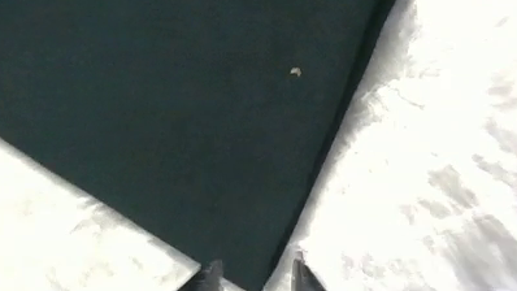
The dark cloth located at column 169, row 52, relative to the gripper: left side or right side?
My answer: left.
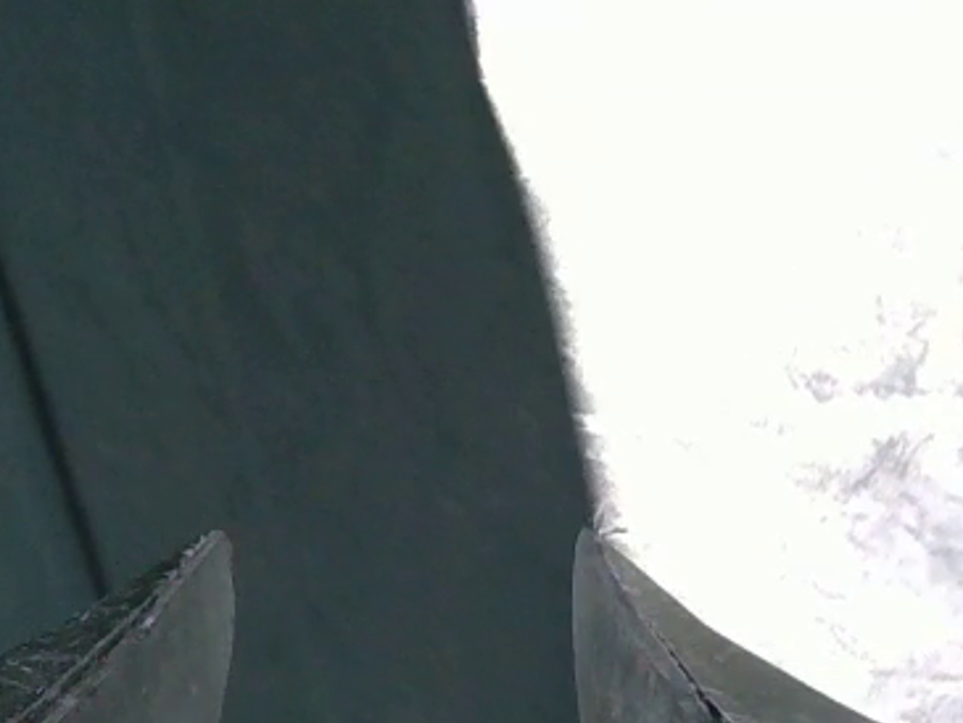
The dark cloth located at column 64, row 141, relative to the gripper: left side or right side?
My answer: left.
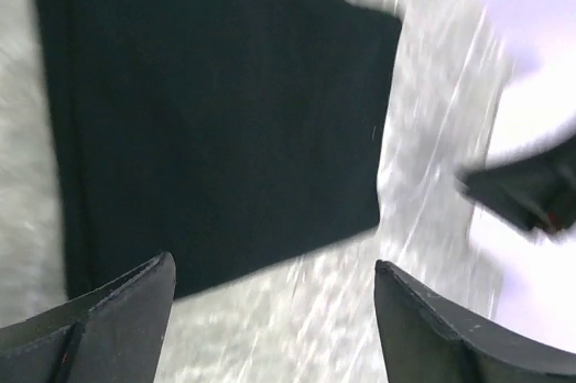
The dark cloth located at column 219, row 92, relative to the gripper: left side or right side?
My answer: left.
